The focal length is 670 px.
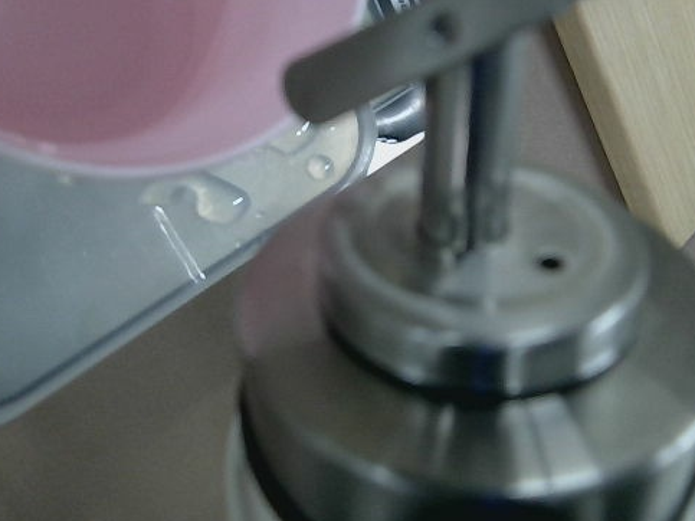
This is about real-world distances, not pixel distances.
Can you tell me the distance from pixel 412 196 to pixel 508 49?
0.045 m

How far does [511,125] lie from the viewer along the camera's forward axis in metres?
0.116

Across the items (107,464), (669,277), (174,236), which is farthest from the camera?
(107,464)

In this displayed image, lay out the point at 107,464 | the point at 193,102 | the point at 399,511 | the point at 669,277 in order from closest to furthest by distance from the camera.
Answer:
the point at 399,511
the point at 193,102
the point at 669,277
the point at 107,464

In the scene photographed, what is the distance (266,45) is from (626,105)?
22.8cm

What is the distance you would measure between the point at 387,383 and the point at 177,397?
121mm

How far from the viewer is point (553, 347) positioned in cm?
11.7

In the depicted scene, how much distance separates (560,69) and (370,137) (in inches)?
5.26

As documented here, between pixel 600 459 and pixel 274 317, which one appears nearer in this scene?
pixel 600 459

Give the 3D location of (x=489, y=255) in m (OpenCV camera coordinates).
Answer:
(0.028, -0.001, 0.130)

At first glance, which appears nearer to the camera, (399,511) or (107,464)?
(399,511)

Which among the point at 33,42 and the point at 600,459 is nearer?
the point at 600,459

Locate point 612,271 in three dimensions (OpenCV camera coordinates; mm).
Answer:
(52, 2, 128)

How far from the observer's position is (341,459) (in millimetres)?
116

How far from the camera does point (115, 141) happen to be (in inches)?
5.04

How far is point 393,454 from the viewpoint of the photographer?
0.115 m

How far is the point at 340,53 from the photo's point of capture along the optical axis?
9.9cm

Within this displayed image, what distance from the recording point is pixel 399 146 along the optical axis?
231 mm

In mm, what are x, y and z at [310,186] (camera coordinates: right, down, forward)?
(-11, -22, 199)

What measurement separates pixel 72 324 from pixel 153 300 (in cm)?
2.0

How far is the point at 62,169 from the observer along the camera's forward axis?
8.5 centimetres

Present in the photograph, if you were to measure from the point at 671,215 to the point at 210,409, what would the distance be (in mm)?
236

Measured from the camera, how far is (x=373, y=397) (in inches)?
4.82
